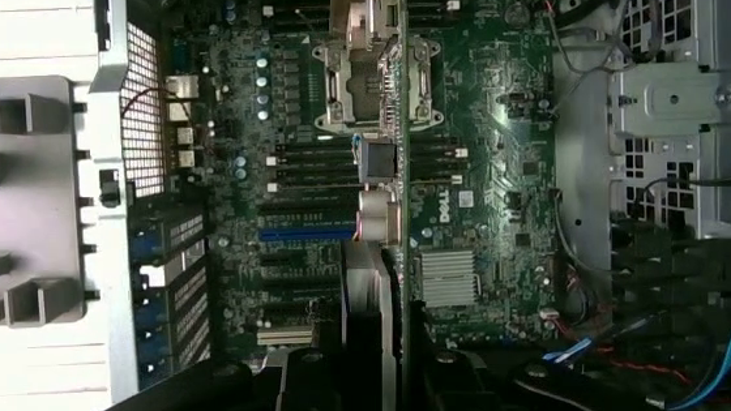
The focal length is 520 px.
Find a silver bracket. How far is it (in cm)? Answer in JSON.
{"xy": [658, 99], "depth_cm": 33.7}
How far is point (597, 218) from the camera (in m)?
0.435
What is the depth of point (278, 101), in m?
0.411
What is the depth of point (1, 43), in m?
0.426
